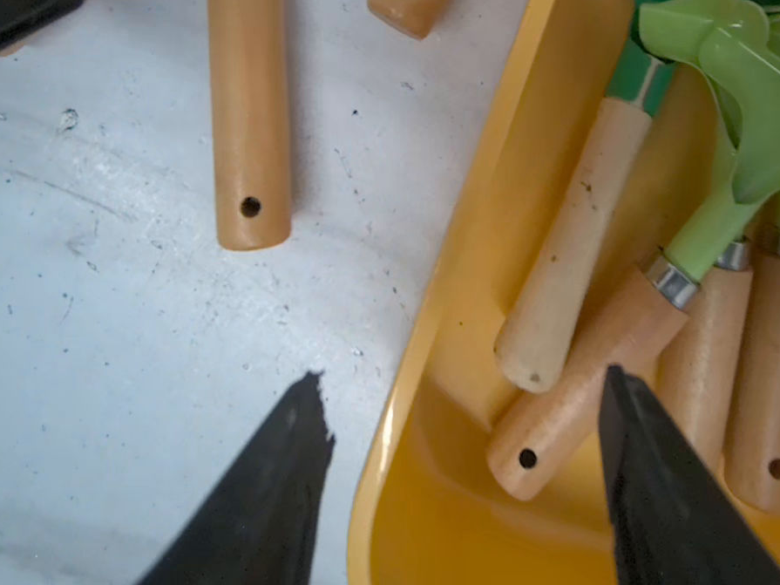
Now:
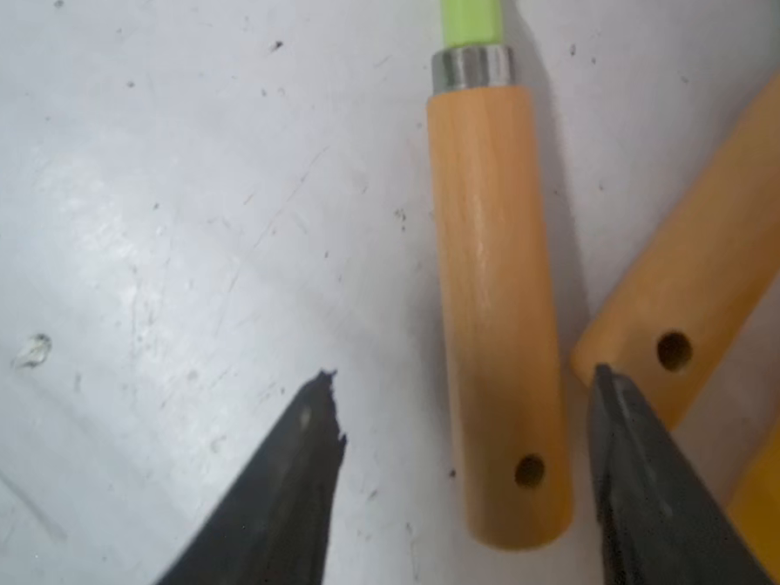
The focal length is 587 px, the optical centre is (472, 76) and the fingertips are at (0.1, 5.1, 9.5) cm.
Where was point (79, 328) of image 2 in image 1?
[91, 97]
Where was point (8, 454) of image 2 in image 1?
[76, 182]
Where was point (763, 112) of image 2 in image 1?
out of view
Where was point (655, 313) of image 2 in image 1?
out of view
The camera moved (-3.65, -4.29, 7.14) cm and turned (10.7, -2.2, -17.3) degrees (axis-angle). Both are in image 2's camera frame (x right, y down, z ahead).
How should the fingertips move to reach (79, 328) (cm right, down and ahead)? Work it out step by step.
Same point in image 1: (91, 97)
Lens distortion: small
Corrected for the turn = (91, 97) rotated by (-10.7, 2.2, 17.3) degrees = (114, 95)
Disparity in y = 95 - 328 = -233 px
Pixels from centre = 95 - 76 = 19 px
Depth = (focal length * move down - pixels from centre * move ahead) / disparity = (587 * (-4.29) - 19 * 7.14) / (-233) = (-2518.23 - 135.66) / (-233) = -2653.89 / (-233) = 11.4 cm
Right of the camera: about -7.6 cm
Down from the camera: about 4.6 cm
Offset = (right, down, depth) - fingertips = (-7.6, 4.6, 11.4) - (0.1, 5.1, 9.5) = (-7.7, -0.5, 1.9) cm
Between the fingers? no
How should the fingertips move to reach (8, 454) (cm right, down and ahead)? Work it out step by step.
Same point in image 1: (76, 182)
Lens distortion: small
Corrected for the turn = (76, 182) rotated by (-10.7, 2.2, 17.3) degrees = (66, 171)
Disparity in y = 171 - 454 = -283 px
Pixels from centre = 171 - 76 = 95 px
Depth = (focal length * move down - pixels from centre * move ahead) / disparity = (587 * (-4.29) - 95 * 7.14) / (-283) = (-2518.23 - 678.3) / (-283) = -3196.53 / (-283) = 11.3 cm
Right of the camera: about -9.0 cm
Down from the camera: about 6.8 cm
Offset = (right, down, depth) - fingertips = (-9.0, 6.8, 11.3) - (0.1, 5.1, 9.5) = (-9.1, 1.7, 1.8) cm
Between the fingers? no
